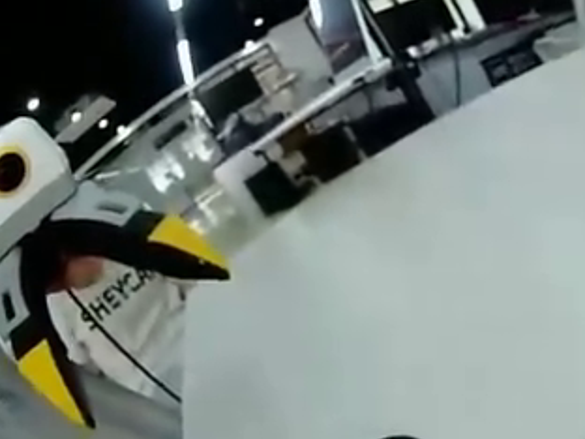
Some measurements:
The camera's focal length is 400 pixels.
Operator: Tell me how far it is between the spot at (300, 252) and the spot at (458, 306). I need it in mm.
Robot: 218 mm.
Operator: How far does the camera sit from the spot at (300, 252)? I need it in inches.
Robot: 15.5 in.
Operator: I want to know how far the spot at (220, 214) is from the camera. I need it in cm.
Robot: 415.7 cm.
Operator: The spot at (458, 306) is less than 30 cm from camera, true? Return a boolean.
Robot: True
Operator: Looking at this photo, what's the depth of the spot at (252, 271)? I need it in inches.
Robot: 17.0 in.
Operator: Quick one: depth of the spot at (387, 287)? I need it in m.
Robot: 0.246 m.
